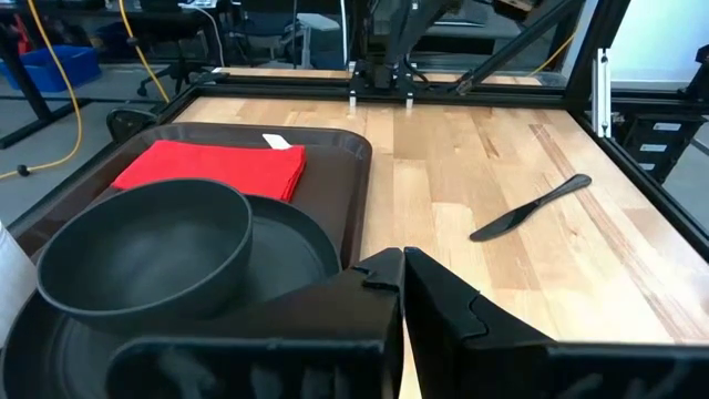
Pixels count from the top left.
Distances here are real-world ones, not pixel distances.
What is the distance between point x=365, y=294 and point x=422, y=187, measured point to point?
41.1 cm
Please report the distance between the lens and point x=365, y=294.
7.4 cm
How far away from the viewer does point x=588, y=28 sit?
59.9 cm
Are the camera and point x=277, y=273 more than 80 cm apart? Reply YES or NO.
NO
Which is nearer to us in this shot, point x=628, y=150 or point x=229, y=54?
Point x=628, y=150
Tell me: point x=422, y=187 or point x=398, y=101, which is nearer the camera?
Point x=422, y=187
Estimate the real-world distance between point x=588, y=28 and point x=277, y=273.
64.4 cm
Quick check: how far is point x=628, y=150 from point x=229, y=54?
199.8 cm
